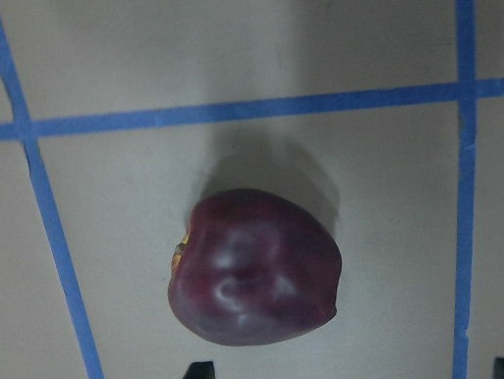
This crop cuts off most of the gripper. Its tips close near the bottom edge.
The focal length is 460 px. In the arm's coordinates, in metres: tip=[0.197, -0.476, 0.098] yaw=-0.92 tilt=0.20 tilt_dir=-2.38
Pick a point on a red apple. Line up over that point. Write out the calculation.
Red apple: at (257, 265)
Where the gripper would land: (337, 271)
Offset right in the image ≈ -0.038 m
Offset up in the image ≈ 0.014 m
Image right, in the arm's axes = (cos(yaw), sin(yaw)) = (cos(-0.92), sin(-0.92)) = (0.606, -0.796)
Image up, in the arm's axes = (-sin(yaw), cos(yaw)) = (0.796, 0.606)
Move = offset right × image right + offset up × image up = -0.038 × (0.606, -0.796) + 0.014 × (0.796, 0.606) = (-0.012, 0.039) m
Goal = tip + move = (0.197, -0.476) + (-0.012, 0.039) = (0.185, -0.437) m
Length of the move = √((-0.012)² + 0.039²) = 0.041 m
Lined up to begin with (within 0.02 m)? 0.041 ≥ 0.02, so no
